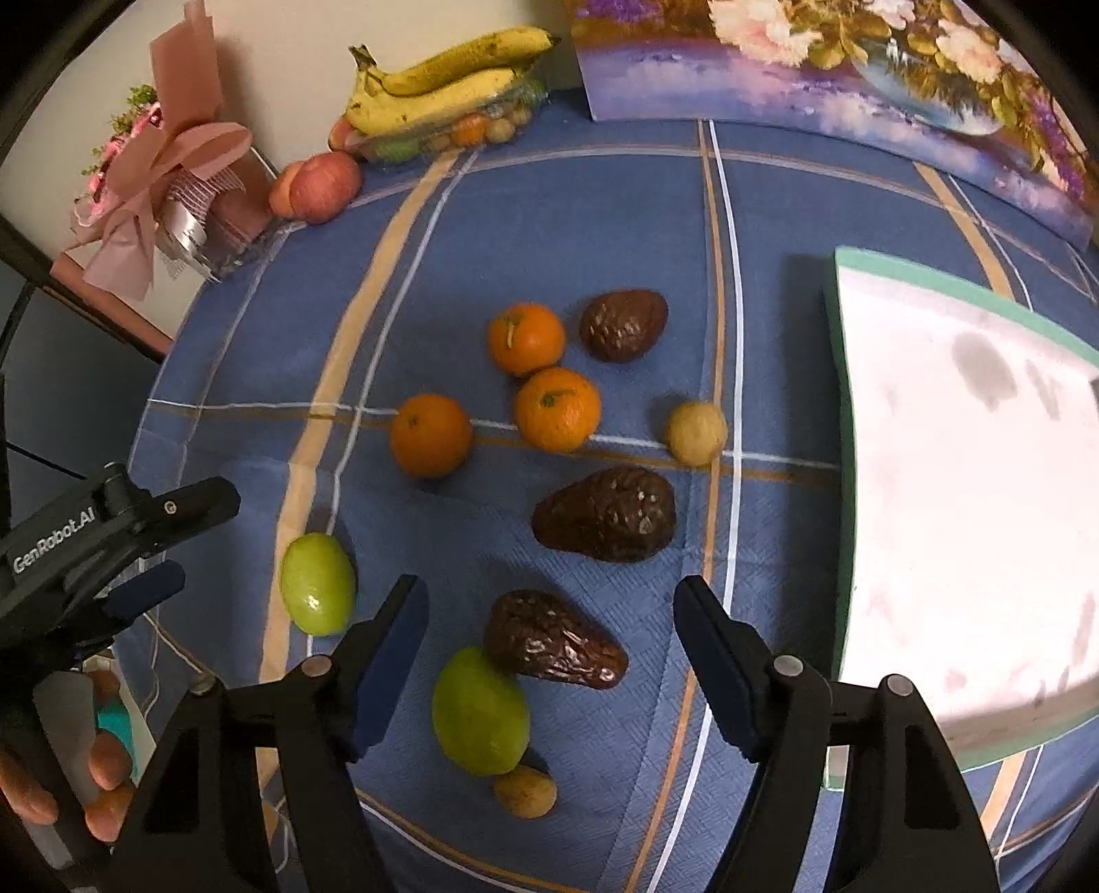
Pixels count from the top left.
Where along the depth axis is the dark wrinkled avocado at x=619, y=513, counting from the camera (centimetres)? 14.4 centimetres, roughly.
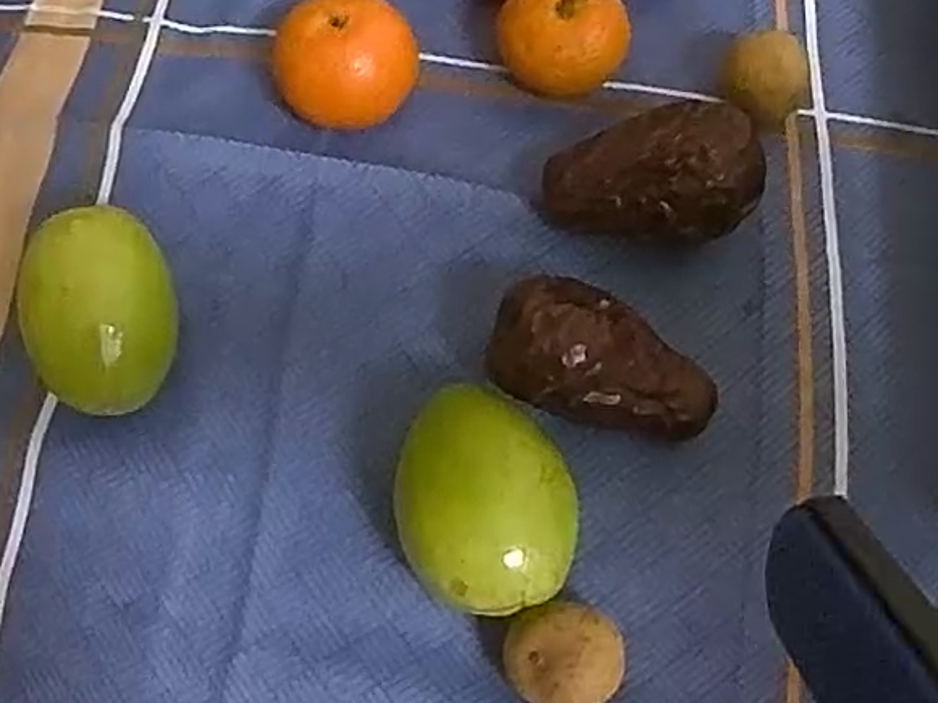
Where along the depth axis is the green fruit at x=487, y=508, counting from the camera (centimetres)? 19.7 centimetres, roughly.
